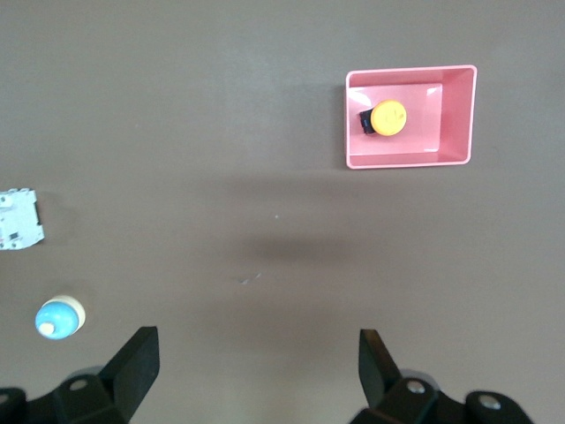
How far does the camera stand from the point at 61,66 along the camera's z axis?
0.448 meters

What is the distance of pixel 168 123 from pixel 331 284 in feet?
1.073

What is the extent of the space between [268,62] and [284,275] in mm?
297

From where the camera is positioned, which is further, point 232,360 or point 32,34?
point 232,360

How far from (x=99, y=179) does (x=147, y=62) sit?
176 mm

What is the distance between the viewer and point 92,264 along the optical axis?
0.514 m

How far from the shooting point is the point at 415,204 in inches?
18.91

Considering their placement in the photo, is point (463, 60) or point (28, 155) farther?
point (28, 155)

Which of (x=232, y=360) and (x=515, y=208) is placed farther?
(x=232, y=360)

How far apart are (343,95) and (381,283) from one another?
27.4cm

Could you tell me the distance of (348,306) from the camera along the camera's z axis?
1.704 ft

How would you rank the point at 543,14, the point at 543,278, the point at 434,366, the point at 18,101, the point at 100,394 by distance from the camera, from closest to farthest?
the point at 100,394 < the point at 543,14 < the point at 18,101 < the point at 543,278 < the point at 434,366

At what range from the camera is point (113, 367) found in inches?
4.56

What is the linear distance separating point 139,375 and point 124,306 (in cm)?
45.3

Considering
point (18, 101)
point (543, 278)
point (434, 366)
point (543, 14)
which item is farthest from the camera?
point (434, 366)

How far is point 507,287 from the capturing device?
50.6cm

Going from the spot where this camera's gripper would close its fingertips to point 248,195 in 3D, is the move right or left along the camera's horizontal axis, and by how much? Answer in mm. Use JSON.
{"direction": "left", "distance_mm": 40}

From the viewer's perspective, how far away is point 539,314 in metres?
0.515

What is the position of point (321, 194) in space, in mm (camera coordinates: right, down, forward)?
(52, -26, 480)

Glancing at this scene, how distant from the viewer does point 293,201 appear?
1.586 feet

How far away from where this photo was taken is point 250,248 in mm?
501

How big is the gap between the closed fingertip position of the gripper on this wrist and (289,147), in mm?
338

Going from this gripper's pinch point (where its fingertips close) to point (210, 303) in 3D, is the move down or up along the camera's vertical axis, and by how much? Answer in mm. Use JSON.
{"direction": "down", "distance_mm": 78}

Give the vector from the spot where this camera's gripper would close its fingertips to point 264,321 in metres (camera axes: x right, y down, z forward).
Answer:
(-0.021, 0.108, 0.365)

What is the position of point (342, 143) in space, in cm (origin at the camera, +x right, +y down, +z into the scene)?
(7.9, -9.5, 46.3)

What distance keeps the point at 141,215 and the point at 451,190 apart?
44.2 centimetres

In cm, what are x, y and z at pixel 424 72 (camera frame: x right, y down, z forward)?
(15.8, -15.9, 38.4)
